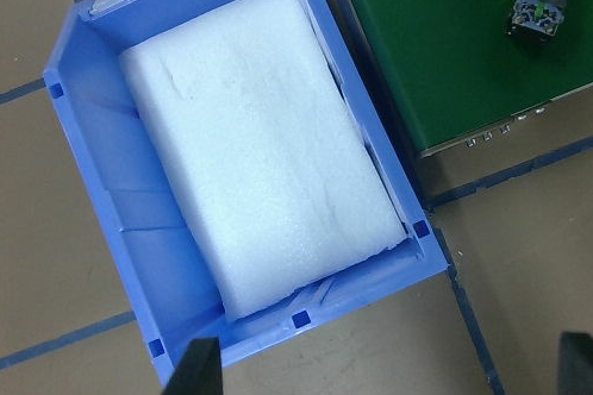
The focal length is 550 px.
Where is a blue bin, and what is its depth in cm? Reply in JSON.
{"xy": [170, 288], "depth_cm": 40.0}
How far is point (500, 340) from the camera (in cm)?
47.5
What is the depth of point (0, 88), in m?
0.526
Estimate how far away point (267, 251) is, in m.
0.456
